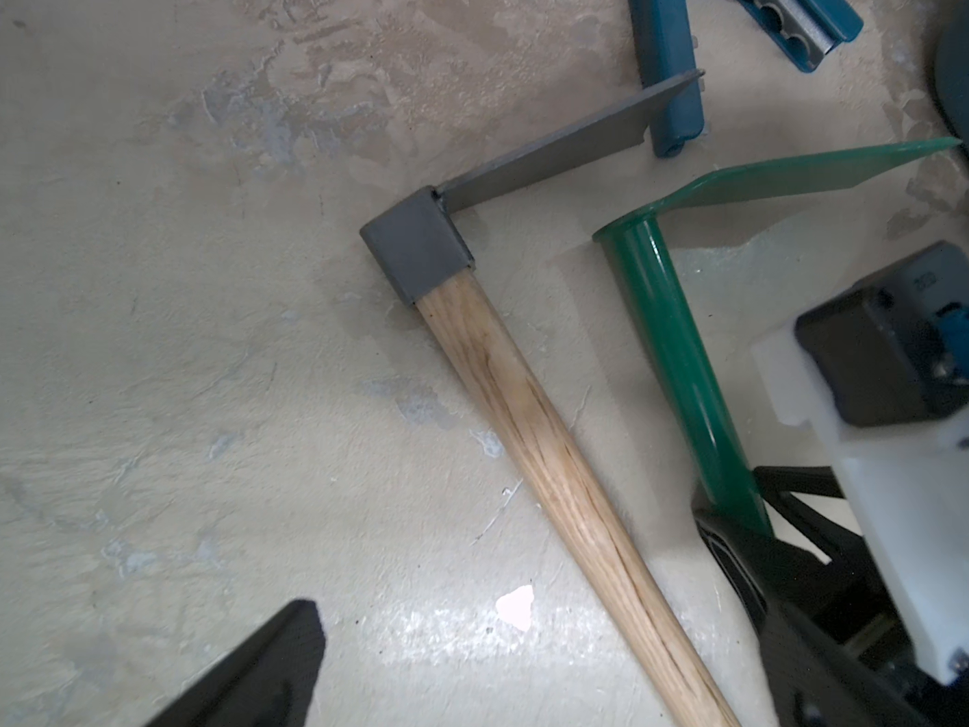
Q1. Is the gripper pointing at the grey blade located at x=493, y=177 tightly enough, meaning within 3.6 cm?
A1. Nope.

Q2. camera to the grey blade located at x=493, y=177 distance pls
A rough figure will do.
A2. It's 17 cm away.

